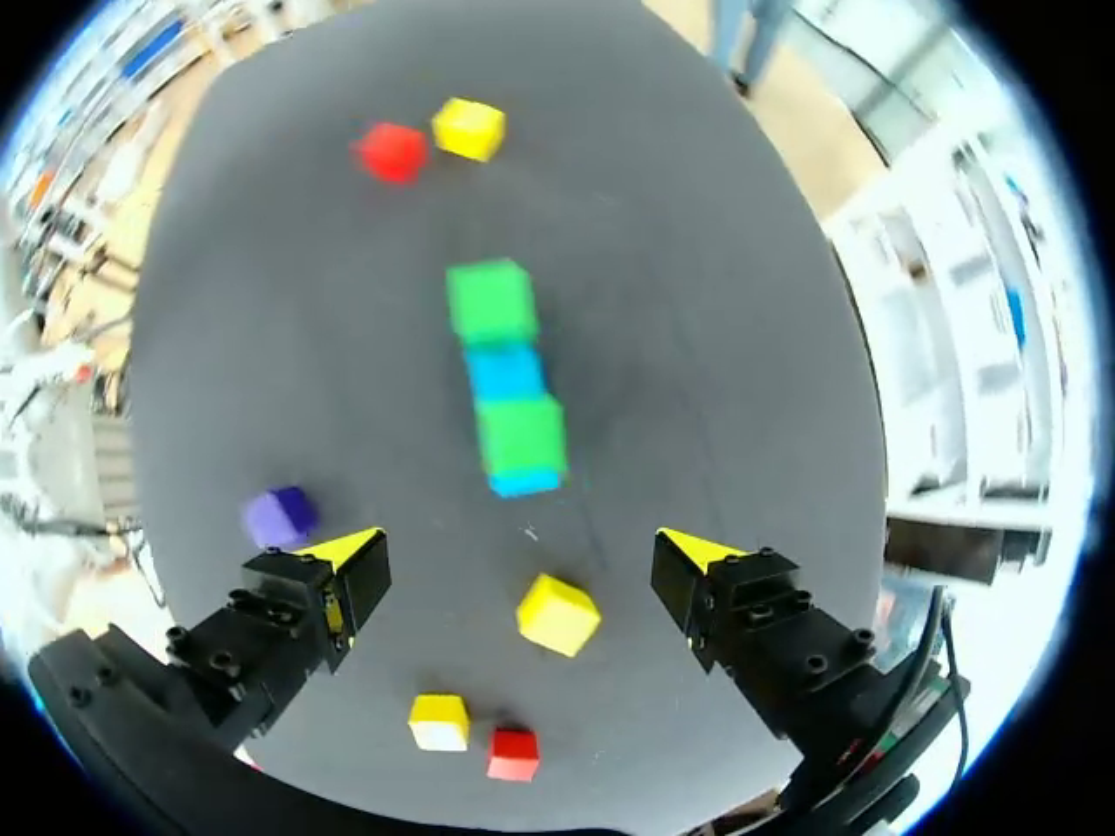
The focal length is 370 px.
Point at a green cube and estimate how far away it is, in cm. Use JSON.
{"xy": [520, 431], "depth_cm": 14.5}
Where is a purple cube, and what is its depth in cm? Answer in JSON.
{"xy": [281, 518], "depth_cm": 15.9}
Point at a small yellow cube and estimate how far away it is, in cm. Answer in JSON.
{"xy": [439, 714], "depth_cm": 16.1}
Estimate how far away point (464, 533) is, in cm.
19.6
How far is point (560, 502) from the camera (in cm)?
20.2
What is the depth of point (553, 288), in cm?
21.3
